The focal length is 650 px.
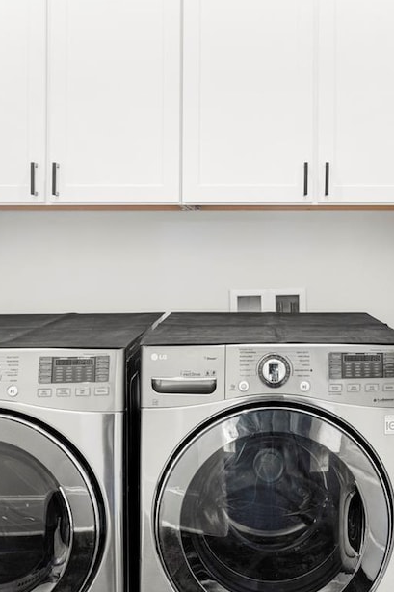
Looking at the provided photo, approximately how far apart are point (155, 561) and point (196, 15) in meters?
1.66

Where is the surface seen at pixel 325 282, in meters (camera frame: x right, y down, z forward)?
(0.49, -0.05, 2.50)

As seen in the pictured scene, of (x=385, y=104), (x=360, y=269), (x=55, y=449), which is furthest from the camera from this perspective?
(x=360, y=269)

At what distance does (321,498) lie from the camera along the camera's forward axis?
5.46 feet

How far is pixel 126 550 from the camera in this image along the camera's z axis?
1.69 metres

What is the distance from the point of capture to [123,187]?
2.15m

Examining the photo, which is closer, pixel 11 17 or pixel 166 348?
pixel 166 348

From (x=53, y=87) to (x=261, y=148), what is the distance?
71cm

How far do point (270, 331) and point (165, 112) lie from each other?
825mm

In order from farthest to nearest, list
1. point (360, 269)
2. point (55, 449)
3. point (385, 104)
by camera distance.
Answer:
1. point (360, 269)
2. point (385, 104)
3. point (55, 449)

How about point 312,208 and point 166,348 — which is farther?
point 312,208

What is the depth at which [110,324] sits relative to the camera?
2113 mm

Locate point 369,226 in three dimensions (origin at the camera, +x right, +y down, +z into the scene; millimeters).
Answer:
(660, -267, 2484)

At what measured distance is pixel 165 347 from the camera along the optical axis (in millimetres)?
1675

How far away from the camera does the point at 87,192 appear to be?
7.08 feet

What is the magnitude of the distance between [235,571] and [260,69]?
1.52 m

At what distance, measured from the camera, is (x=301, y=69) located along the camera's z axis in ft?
6.94

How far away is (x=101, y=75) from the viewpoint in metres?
2.15

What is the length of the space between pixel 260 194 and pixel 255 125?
0.22 metres

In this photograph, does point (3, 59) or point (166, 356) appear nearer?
point (166, 356)

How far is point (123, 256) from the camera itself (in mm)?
2519

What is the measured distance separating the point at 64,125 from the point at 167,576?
1415 millimetres

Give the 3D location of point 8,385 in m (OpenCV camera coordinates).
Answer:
(-0.48, 0.22, 1.64)
